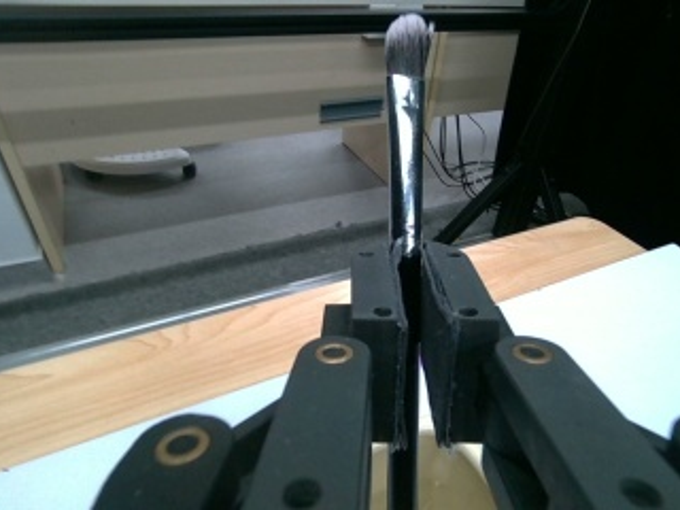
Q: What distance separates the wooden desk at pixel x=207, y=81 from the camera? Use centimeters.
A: ~120.1 centimeters
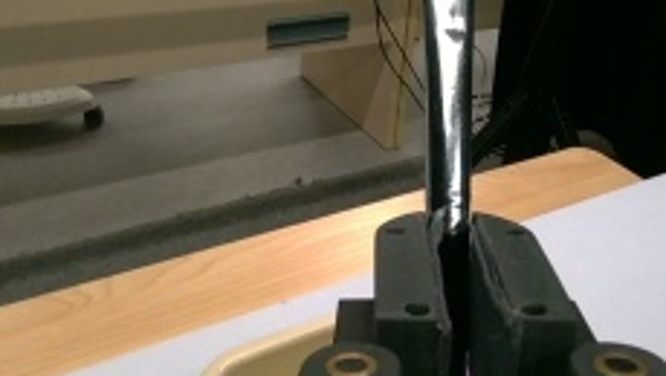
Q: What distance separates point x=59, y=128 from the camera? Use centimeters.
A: ~183.6 centimeters
